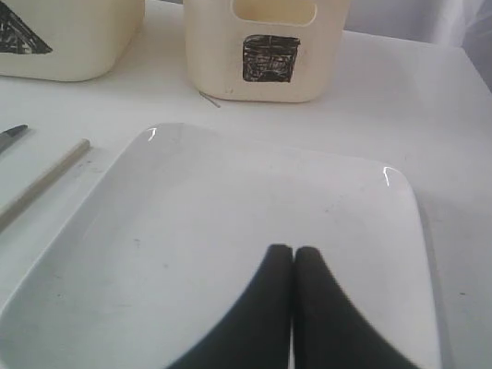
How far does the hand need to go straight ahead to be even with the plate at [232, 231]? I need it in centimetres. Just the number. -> 19.7
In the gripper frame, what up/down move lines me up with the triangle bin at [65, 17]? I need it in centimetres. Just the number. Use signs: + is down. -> -4.3
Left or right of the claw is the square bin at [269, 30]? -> left
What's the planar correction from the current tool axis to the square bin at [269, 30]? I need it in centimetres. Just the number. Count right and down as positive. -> -2.0, -3.2
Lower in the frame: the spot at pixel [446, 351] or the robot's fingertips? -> The spot at pixel [446, 351]
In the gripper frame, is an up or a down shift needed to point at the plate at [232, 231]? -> down
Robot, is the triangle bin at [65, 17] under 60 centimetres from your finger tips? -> Yep
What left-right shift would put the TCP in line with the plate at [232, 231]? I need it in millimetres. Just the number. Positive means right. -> -43
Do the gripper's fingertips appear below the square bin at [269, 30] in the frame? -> Yep
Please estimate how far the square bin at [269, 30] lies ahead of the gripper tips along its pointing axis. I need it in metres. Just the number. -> 0.351
